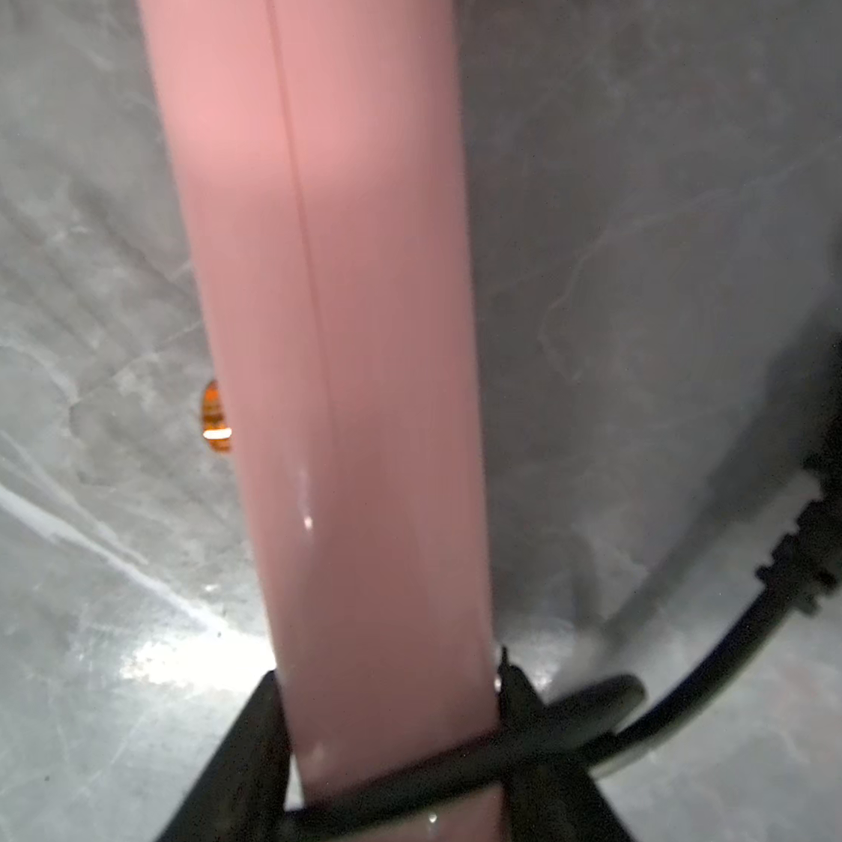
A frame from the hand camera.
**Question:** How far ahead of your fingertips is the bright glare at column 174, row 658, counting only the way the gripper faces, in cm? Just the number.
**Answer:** 1.4

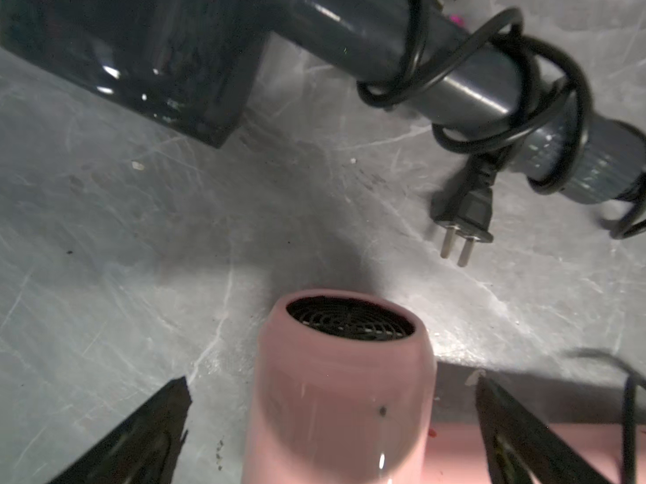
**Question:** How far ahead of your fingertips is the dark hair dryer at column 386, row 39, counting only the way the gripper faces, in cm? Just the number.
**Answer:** 6.2

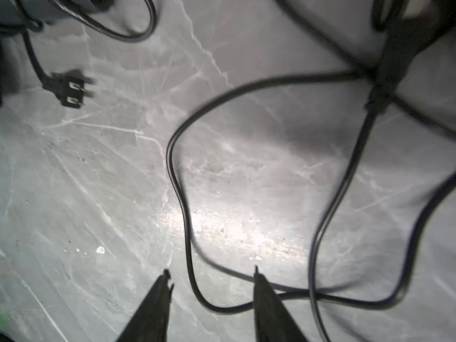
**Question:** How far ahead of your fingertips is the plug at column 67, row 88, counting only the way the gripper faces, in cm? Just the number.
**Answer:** 14.6

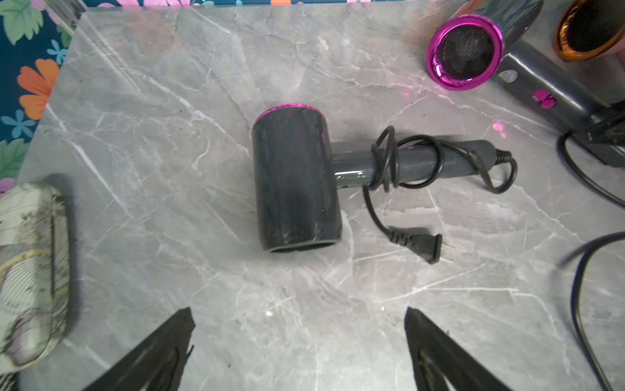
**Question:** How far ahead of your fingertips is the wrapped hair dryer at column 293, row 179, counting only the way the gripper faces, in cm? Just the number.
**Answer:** 10.0

